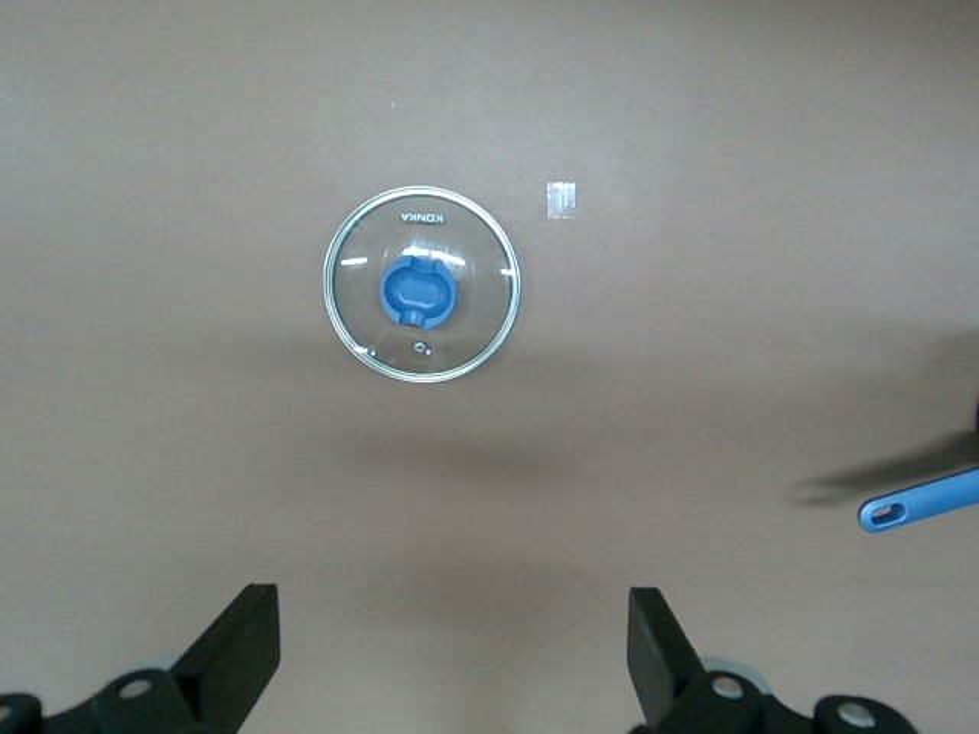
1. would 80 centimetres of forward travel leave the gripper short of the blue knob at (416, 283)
no
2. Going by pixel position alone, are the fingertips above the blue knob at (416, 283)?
no
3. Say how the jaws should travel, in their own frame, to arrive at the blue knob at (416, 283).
5.2 centimetres to the left, 10.7 centimetres up and 32.1 centimetres forward
